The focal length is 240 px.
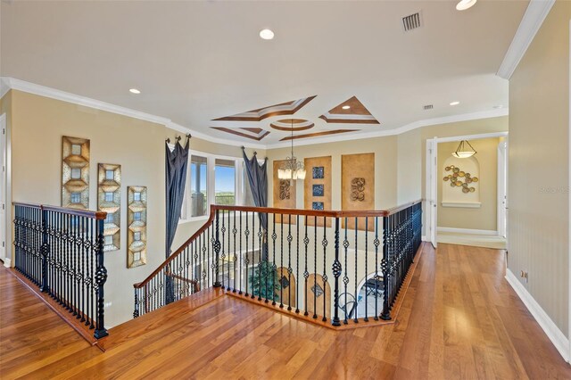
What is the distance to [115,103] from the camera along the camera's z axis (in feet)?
13.7

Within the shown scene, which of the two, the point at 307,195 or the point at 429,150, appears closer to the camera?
the point at 429,150

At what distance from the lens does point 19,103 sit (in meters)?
3.41

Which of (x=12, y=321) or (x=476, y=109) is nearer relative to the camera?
(x=12, y=321)

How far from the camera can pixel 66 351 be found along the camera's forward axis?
71.9 inches

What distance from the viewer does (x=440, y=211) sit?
6941 millimetres

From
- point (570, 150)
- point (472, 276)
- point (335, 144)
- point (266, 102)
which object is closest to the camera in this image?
point (570, 150)

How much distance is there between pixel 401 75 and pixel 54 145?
510cm

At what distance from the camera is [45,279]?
2791mm

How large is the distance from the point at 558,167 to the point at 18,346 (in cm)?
436

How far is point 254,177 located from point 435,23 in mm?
5985

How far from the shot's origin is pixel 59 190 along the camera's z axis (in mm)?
3752

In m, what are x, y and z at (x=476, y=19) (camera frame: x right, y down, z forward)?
(1.70, -1.52, 2.17)

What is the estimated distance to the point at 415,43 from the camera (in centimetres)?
249

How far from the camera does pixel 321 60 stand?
111 inches

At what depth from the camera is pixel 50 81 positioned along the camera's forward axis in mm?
3385

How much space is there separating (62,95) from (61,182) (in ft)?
4.36

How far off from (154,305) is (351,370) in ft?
13.7

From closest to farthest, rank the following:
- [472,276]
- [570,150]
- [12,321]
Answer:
1. [570,150]
2. [12,321]
3. [472,276]

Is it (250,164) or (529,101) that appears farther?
(250,164)

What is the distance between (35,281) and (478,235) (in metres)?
8.69

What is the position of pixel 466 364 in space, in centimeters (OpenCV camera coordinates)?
(124, 120, 168)

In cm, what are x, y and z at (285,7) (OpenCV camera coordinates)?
(0, -150, 201)
